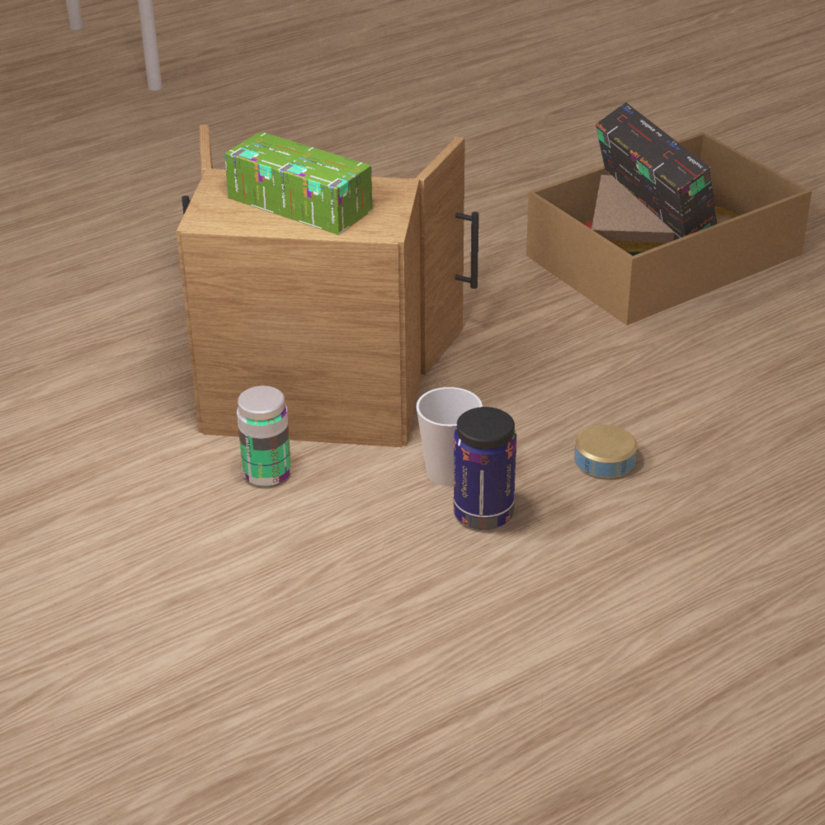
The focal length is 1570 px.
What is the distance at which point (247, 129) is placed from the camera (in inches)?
119.27

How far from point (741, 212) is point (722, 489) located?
0.75 meters

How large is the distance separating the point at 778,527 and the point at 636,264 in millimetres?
522

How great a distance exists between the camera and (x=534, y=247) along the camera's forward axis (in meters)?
2.61

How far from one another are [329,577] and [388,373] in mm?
309

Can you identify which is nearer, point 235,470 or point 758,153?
point 235,470

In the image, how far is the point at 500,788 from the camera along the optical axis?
1720 mm

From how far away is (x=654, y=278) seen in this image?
2.44 meters

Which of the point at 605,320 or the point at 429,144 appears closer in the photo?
the point at 605,320

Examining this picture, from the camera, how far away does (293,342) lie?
2.13 meters

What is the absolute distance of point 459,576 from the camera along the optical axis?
199.7cm

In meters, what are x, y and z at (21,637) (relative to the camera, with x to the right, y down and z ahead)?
(-0.477, 0.274, 1.916)

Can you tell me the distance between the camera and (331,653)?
1.89m

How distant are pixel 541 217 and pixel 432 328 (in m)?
0.35

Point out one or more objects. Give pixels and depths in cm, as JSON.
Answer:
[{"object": "jar", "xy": [484, 468], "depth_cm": 200.2}, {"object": "cup", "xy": [442, 429], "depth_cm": 207.3}]

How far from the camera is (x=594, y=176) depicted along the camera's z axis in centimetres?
262.5

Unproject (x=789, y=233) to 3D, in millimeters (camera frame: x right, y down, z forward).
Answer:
(619, -294, 2581)

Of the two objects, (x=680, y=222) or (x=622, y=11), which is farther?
(x=622, y=11)
